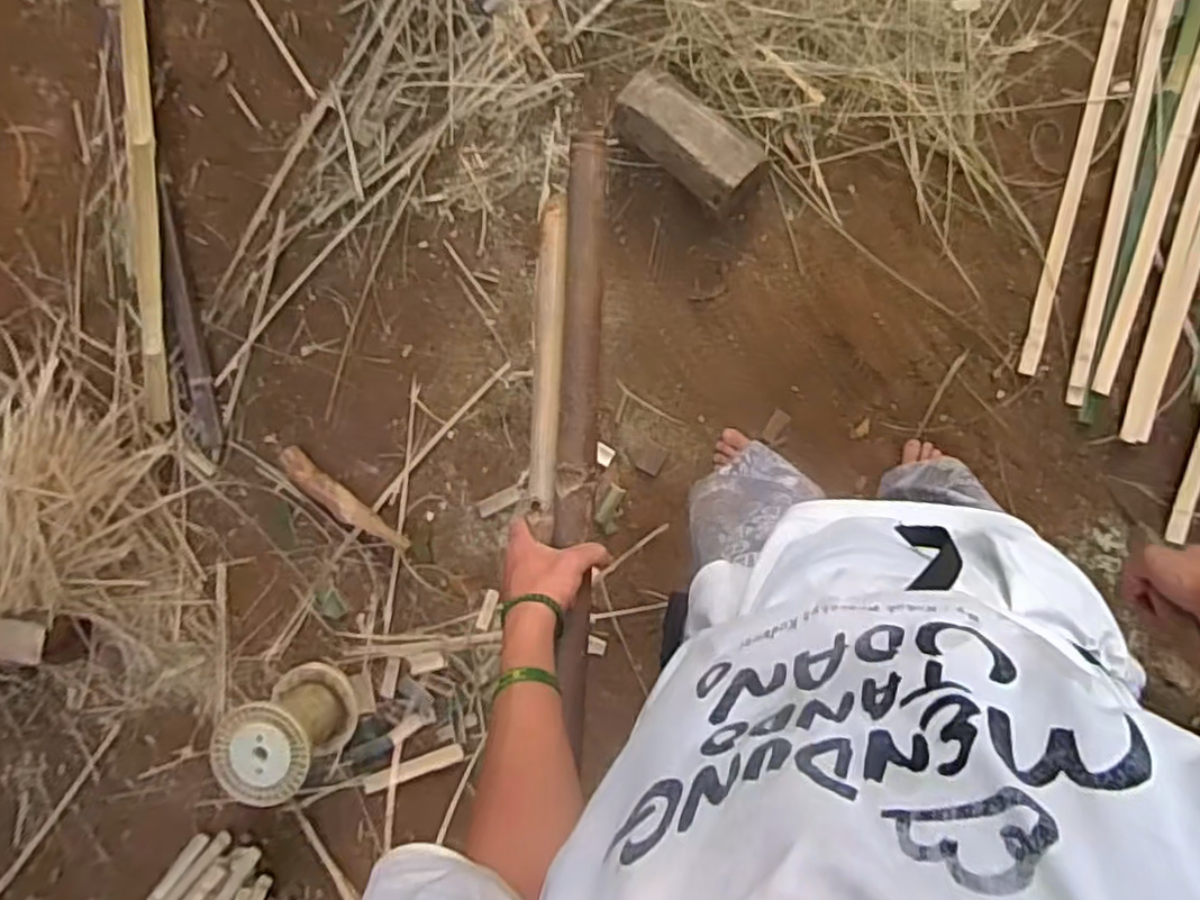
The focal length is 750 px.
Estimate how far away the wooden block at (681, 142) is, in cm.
140.2
